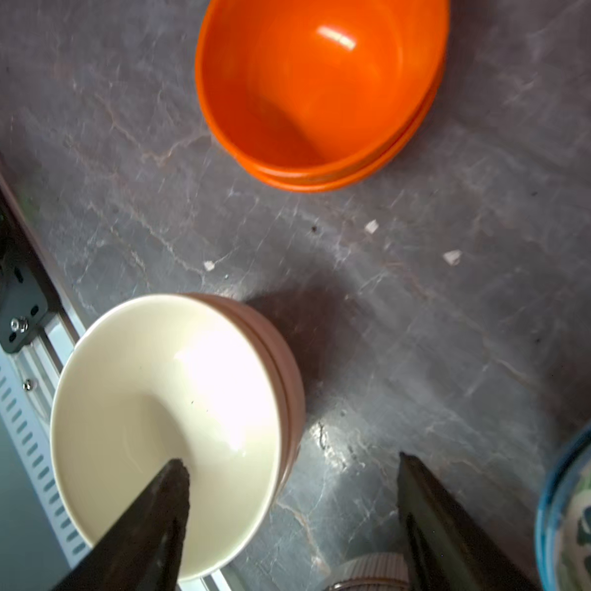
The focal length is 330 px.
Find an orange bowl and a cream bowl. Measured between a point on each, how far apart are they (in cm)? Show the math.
Orange bowl: at (314, 75), depth ≈ 18.9 cm
Cream bowl: at (166, 388), depth ≈ 19.3 cm
Gap across the image ≈ 18.9 cm
Depth gap = 19.3 - 18.9 = 0.4 cm
Straight-line distance = sqrt(gap across the image^2 + depth gap^2) = sqrt(18.9^2 + 0.4^2) = 18.9 cm
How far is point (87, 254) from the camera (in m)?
0.277
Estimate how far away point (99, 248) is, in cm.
27.2
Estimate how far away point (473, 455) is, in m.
0.185
